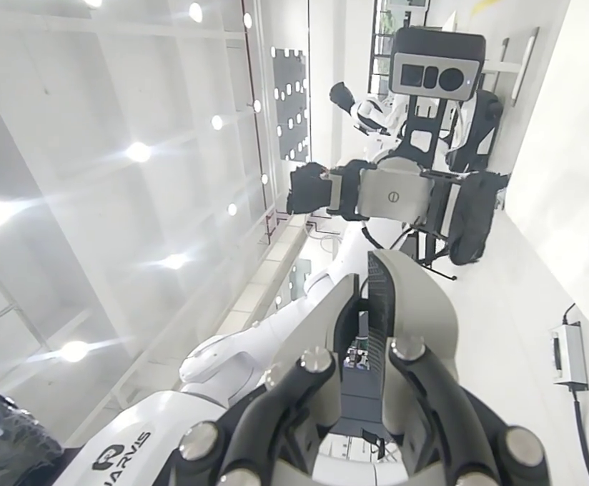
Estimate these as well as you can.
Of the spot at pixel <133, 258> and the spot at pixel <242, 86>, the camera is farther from the spot at pixel <242, 86>.
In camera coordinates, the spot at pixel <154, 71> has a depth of 5.56 m.
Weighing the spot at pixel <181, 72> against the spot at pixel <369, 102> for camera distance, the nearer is the spot at pixel <369, 102>.
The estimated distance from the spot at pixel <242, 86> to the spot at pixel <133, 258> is 4.04 m.
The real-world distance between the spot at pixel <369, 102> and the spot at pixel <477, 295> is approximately 1.93 m.
